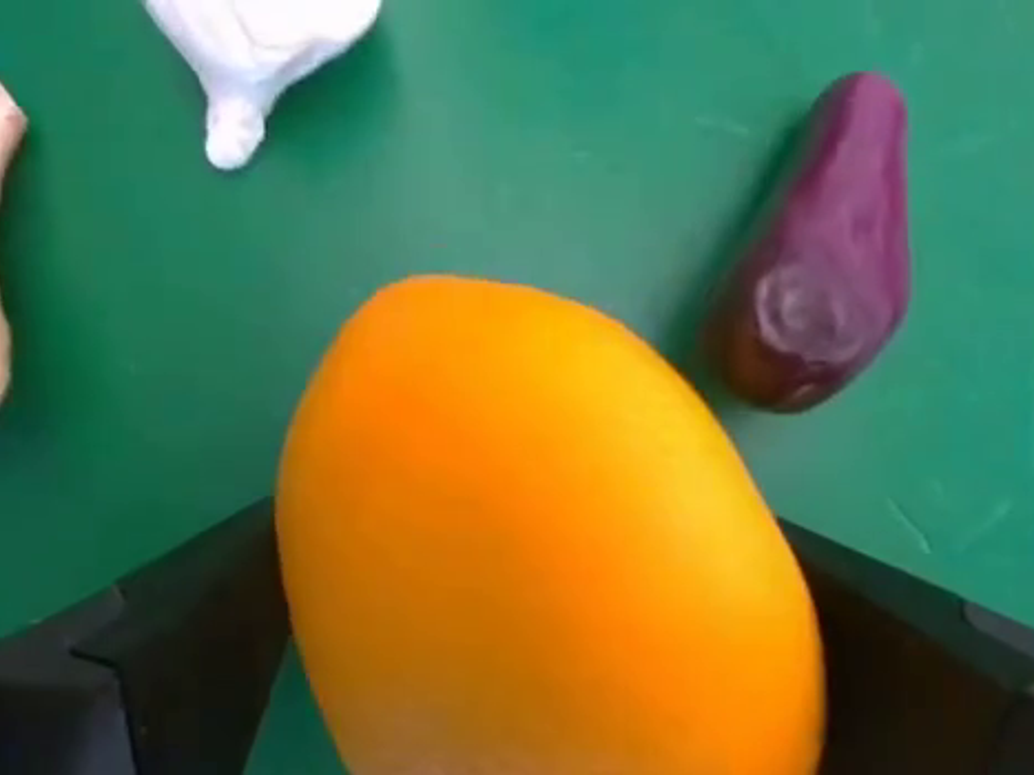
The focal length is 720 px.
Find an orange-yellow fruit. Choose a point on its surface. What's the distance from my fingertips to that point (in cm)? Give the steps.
Where the fingertips would meet: at (520, 524), depth ≈ 10.9 cm
Orange-yellow fruit: at (552, 616), depth ≈ 6.7 cm
Ahead = object depth - fingertip depth = 6.7 - 10.9 = -4.2 cm
Right of the fingertips ≈ -0.1 cm
Down from the fingertips ≈ 0.2 cm
Total distance = √(ahead² + right² + down²) = √((-4.2)² + (-0.1)² + 0.2²) = 4.2 cm
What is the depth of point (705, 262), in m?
0.117
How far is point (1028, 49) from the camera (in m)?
0.120
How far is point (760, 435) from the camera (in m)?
0.115
